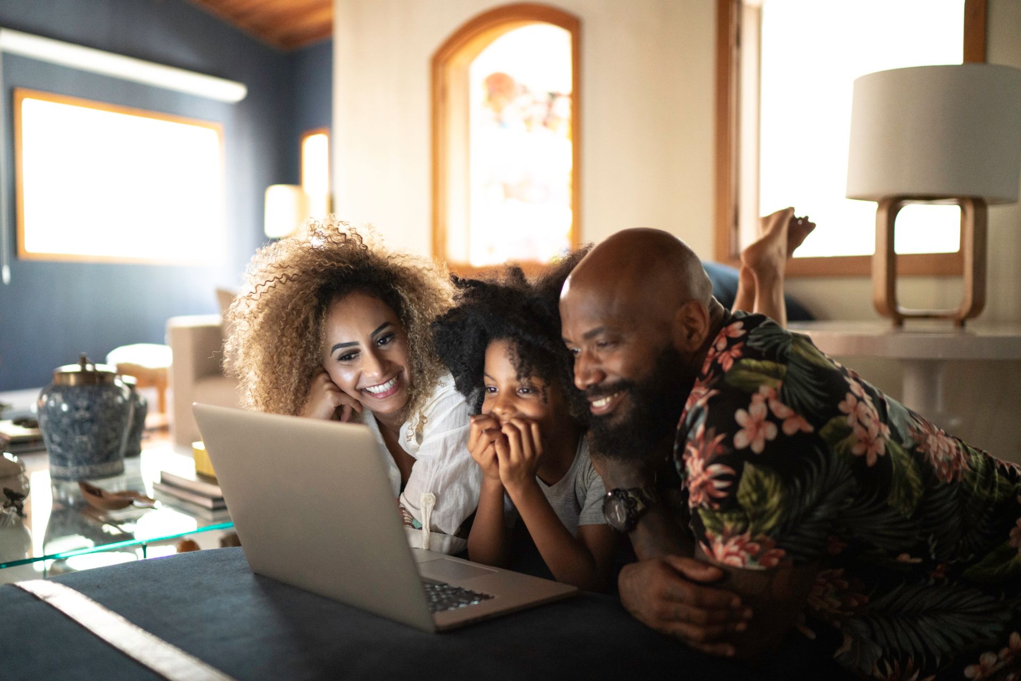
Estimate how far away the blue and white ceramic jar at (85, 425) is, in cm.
206.2
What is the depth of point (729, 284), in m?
2.67
